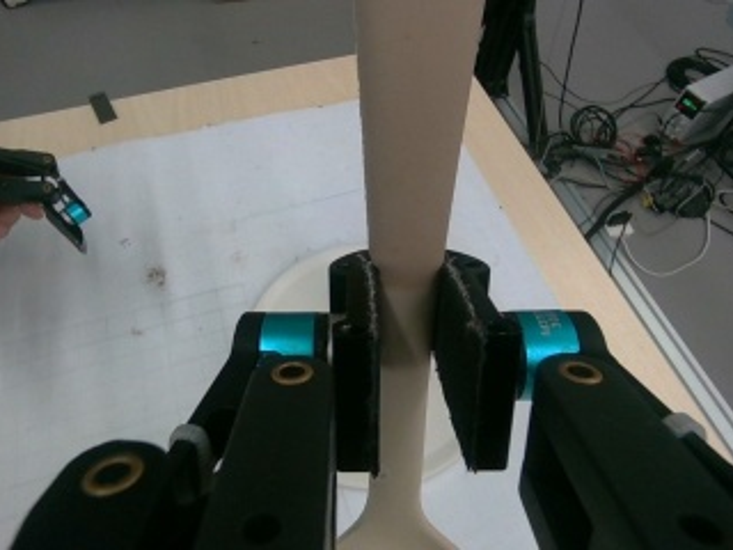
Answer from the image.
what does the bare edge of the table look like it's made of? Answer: it looks like pale wood.
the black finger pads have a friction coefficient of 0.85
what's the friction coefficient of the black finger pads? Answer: it's 0.85.
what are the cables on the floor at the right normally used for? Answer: carrying power or data
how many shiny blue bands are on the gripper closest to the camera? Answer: two of them
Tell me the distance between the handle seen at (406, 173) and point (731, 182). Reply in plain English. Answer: Around 68.5 in.
